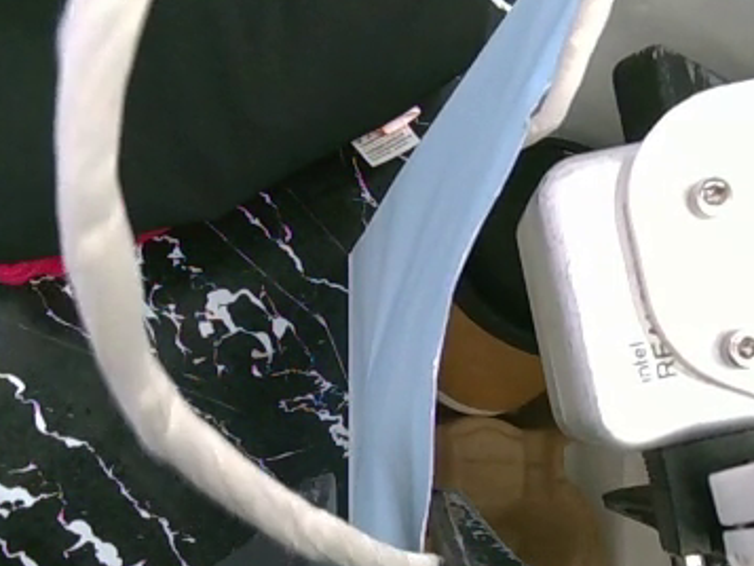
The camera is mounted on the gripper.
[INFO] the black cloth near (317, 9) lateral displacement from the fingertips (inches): left by 1.4
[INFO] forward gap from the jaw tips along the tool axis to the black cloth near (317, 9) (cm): 27.9
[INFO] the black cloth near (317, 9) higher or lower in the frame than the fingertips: higher
